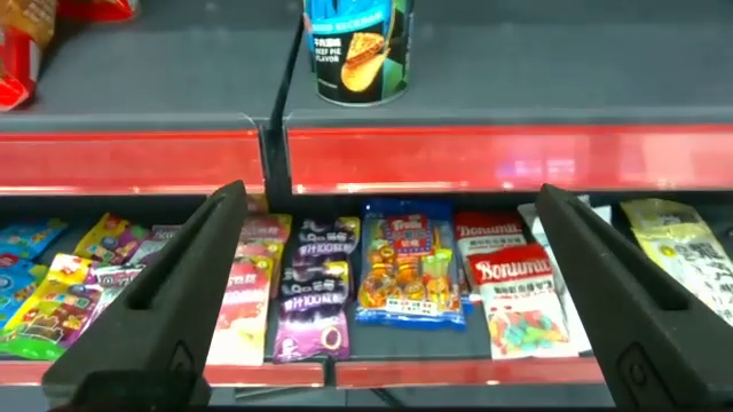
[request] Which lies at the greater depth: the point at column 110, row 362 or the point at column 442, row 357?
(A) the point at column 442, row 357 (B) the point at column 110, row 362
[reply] (A) the point at column 442, row 357
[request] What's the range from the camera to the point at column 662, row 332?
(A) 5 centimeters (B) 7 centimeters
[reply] (B) 7 centimeters
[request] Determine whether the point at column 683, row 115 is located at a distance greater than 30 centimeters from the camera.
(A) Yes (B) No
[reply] (B) No
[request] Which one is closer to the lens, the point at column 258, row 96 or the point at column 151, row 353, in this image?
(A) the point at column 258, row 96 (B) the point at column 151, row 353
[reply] (B) the point at column 151, row 353
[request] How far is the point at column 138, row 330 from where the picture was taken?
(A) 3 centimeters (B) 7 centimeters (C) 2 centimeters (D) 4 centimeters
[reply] (B) 7 centimeters
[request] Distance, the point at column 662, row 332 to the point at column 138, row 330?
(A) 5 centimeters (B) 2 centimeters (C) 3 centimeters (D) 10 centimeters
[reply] (D) 10 centimeters
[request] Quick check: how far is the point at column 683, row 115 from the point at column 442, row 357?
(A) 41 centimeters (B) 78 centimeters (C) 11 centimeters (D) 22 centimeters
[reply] (A) 41 centimeters
